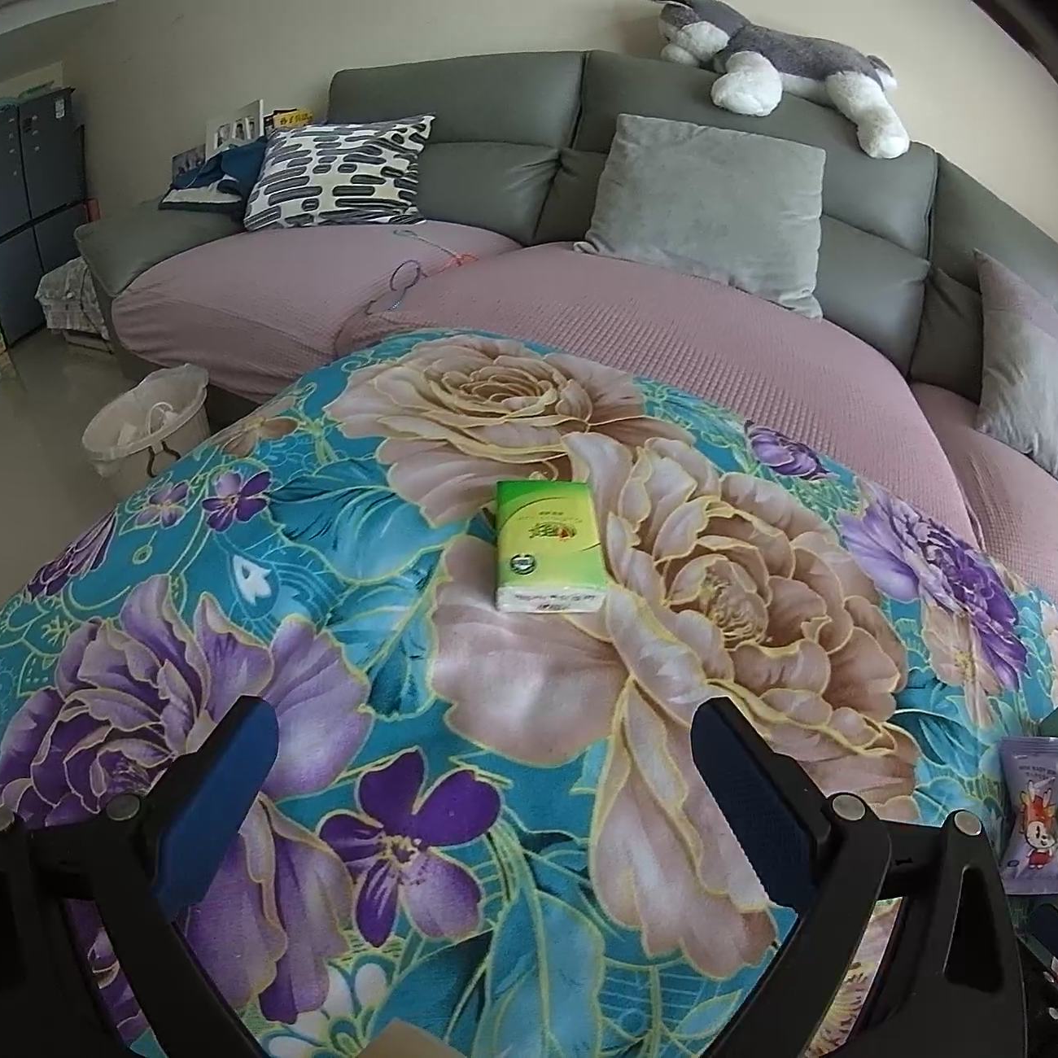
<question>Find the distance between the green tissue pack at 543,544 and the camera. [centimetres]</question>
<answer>Somewhere near 22.0 cm.</answer>
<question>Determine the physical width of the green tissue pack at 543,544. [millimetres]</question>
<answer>48 mm wide.</answer>
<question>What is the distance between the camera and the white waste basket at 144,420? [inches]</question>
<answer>Roughly 27.9 in.</answer>
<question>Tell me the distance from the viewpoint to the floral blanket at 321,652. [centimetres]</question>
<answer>The floral blanket at 321,652 sits about 20.8 cm away.</answer>
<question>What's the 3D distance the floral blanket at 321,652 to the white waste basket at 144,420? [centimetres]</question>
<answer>77.8 cm</answer>
